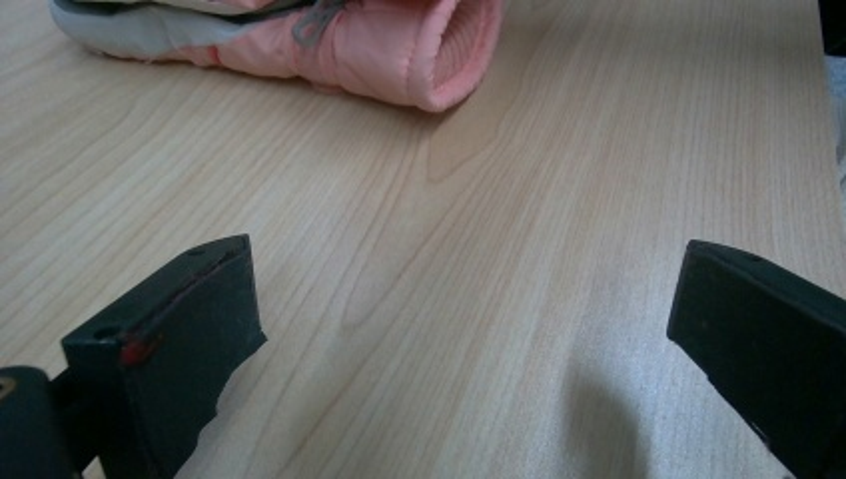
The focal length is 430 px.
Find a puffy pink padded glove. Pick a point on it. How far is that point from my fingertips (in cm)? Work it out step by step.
Where the fingertips would meet: pixel (460, 268), depth ≈ 11.4 cm
Puffy pink padded glove: pixel (398, 50), depth ≈ 14.2 cm
Ahead = object depth - fingertip depth = 14.2 - 11.4 = 2.8 cm
Right of the fingertips ≈ -1.8 cm
Down from the fingertips ≈ -7.0 cm
Total distance = sqrt(ahead^2 + right^2 + down^2) = sqrt(2.8^2 + (-1.8)^2 + (-7.0)^2) = 7.8 cm
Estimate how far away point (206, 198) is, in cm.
14.8
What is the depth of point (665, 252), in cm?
13.1
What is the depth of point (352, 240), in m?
0.14
